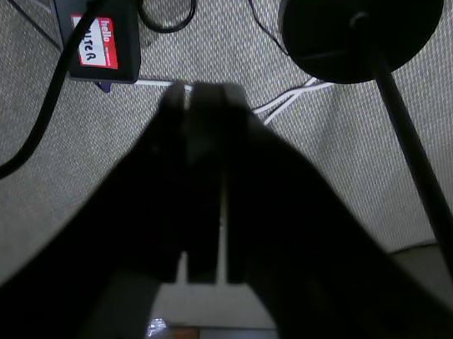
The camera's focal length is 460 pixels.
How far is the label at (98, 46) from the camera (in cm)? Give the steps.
Physical size ~ 6.8 cm
Endpoints: (98, 17), (98, 67)
Apparent size = 67 - 17 = 50 px
Depth = focal length * physical size / apparent size = 460 * 6.8 / 50 = 62.6 cm
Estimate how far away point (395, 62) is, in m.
0.674
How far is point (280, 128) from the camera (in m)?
0.821
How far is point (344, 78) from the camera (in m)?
0.702
